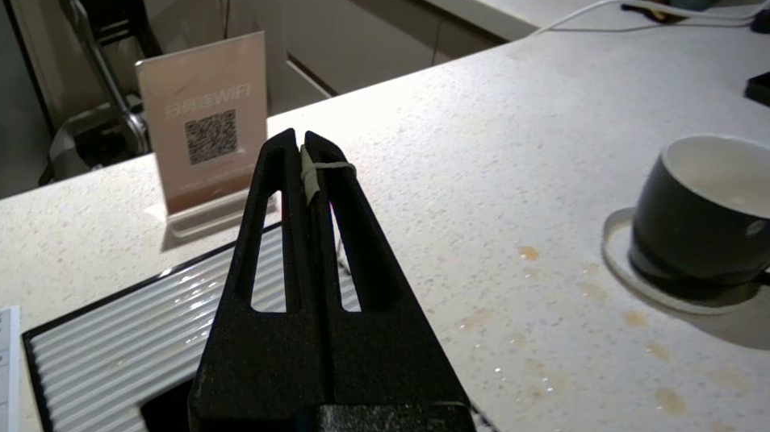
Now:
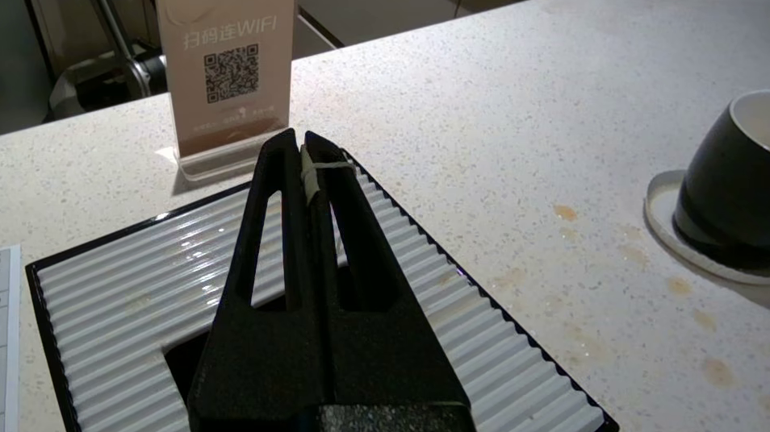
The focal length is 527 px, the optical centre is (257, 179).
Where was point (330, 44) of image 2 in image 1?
[322, 91]
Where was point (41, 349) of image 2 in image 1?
[36, 407]
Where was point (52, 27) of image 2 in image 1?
[51, 82]
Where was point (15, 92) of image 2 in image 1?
[16, 145]
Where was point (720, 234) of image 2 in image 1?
[668, 268]
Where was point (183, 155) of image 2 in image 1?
[171, 213]
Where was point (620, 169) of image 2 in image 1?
[580, 208]
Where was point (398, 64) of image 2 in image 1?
[372, 115]
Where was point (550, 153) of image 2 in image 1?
[514, 195]
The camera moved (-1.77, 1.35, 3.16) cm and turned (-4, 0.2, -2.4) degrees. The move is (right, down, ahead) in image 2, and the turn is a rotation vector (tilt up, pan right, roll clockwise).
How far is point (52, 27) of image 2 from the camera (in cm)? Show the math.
Match in image 1: (51, 82)
Lens distortion: small
Without the rotation = (51, 82) rotated by (4, -0.2, 2.4) degrees = (51, 34)
Parallax in y = 34 - 27 = 7 px, too small to triangulate
Depth ~ 161.8 cm
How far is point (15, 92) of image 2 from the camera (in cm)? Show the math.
Match in image 1: (16, 145)
Lens distortion: small
Without the rotation = (16, 145) rotated by (4, -0.2, 2.4) degrees = (14, 98)
Parallax in y = 98 - 92 = 6 px, too small to triangulate
Depth ~ 164.9 cm
